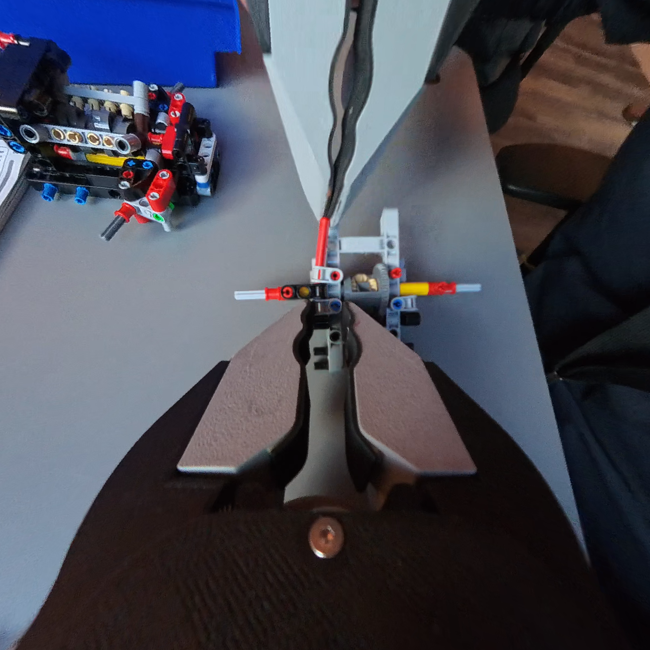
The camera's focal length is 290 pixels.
The grey beam at <328, 351> sits 15.5 cm from the camera.
Between the table at <131, 323> and the surface at <384, 51>, the one that comes first in depth is the surface at <384, 51>.
Between the small brick assembly at <362, 285> and the surface at <448, 230>, the one more in the foreground is the small brick assembly at <362, 285>.
The surface at <455, 271> has a depth from the camera of 21.3 cm.
The table at <131, 323> and the small brick assembly at <362, 285> are 12.2 cm apart.
